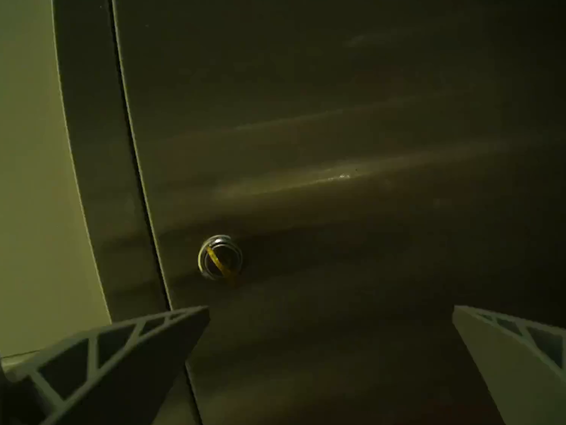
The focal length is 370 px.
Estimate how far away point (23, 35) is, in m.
0.134
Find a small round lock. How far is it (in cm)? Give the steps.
Location: (221, 256)
Opposite edges: (220, 234), (220, 280)
Span in pixels = 280 - 234 = 46 px
Real span ~ 2.1 cm
Distance = focal length * real span / span in pixels = 370 * 2.1 / 46 = 16.9 cm
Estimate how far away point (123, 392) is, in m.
0.075
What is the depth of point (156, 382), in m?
0.087
